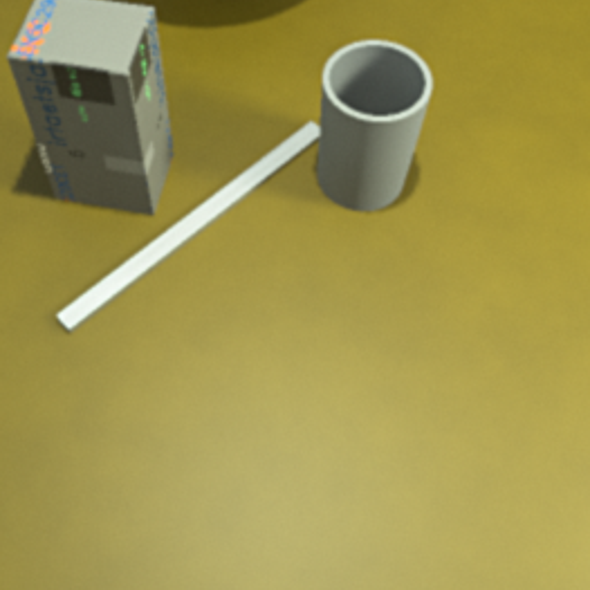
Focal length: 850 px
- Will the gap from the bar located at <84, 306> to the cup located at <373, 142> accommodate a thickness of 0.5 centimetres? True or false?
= True.
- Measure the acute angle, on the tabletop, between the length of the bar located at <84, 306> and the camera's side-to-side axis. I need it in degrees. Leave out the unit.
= 45
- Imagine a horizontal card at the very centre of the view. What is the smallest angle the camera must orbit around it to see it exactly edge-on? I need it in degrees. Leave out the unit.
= 61
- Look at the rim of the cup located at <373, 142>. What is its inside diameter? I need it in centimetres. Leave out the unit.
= 4.7
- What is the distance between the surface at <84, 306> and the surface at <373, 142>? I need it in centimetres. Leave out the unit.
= 16.6
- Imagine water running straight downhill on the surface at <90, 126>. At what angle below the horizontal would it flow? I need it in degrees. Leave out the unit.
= 90
